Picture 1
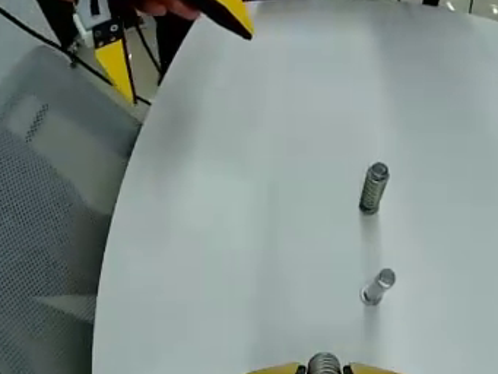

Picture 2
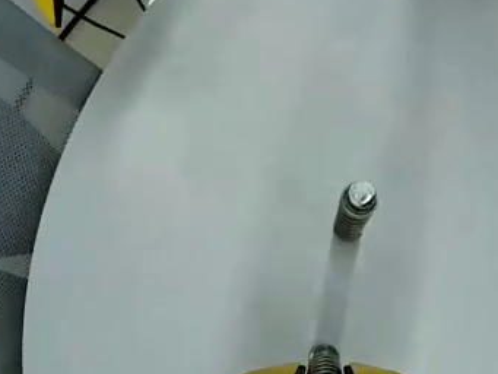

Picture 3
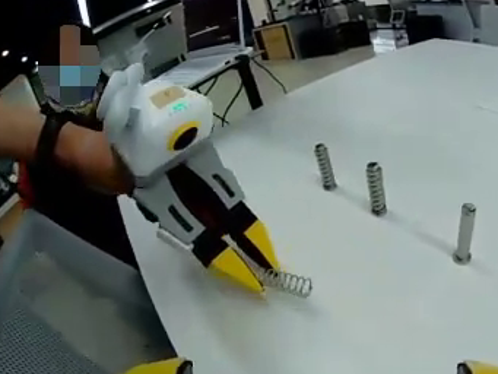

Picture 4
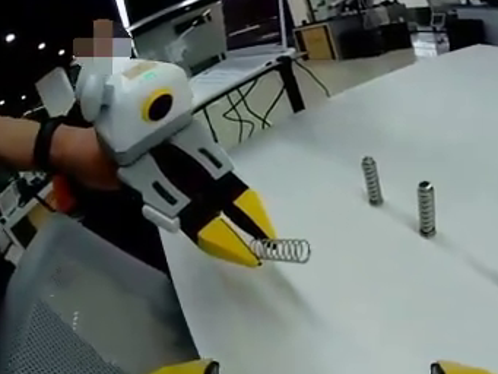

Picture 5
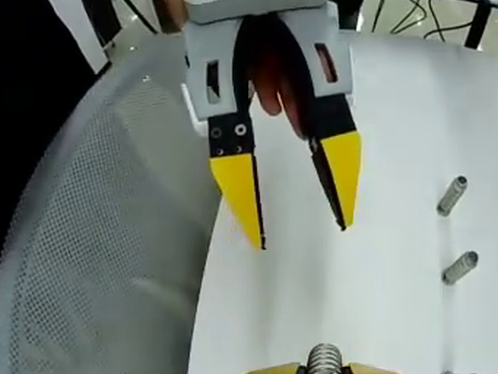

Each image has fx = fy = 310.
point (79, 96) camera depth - 26cm
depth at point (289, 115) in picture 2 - 21cm
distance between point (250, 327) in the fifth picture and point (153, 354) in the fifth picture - 13cm
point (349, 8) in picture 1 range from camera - 42cm
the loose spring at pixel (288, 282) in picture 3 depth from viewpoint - 26cm
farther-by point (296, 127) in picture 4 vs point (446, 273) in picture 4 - 41cm
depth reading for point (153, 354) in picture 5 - 30cm
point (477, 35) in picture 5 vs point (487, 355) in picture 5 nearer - Point (487, 355) in picture 5
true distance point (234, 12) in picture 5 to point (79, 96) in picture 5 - 19cm
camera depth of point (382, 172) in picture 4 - 37cm
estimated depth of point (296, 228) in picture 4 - 35cm
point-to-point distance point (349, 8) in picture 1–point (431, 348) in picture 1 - 48cm
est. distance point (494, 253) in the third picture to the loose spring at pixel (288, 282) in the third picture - 19cm
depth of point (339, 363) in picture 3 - 19cm
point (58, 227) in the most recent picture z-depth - 24cm
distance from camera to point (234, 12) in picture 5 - 15cm
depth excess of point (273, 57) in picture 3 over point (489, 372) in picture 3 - 530cm
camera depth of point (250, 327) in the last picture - 26cm
